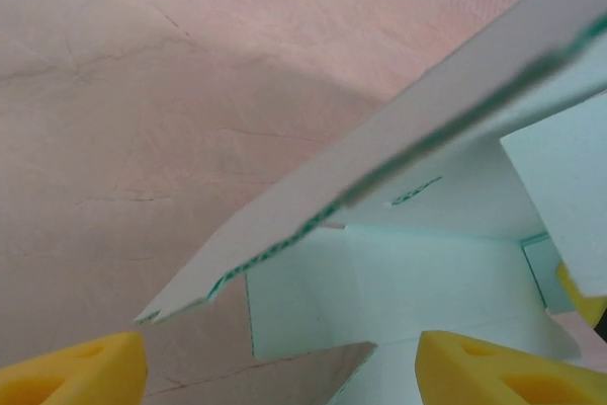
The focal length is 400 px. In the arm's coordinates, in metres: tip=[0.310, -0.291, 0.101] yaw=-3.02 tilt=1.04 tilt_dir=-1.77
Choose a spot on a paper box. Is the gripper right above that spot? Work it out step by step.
Paper box: pixel (435, 221)
Spot straight below the gripper: (181, 380)
Gap right in the picture ≈ 0.080 m
Gap up in the picture ≈ 0.058 m
Picture right, in the arm's axes = (cos(yaw), sin(yaw)) = (cos(-3.02), sin(-3.02)) = (-0.993, -0.121)
Picture up, in the arm's axes = (-sin(yaw), cos(yaw)) = (0.121, -0.993)
Move = gap right × picture right + gap up × picture up = 0.080 × (-0.993, -0.121) + 0.058 × (0.121, -0.993) = (-0.072, -0.067) m
Target = tip + move = (0.310, -0.291) + (-0.072, -0.067) = (0.238, -0.358) m
Length of the move = √((-0.072)² + (-0.067)²) = 0.098 m
Lined up (within 0.02 m)? 0.098 ≥ 0.02, so no
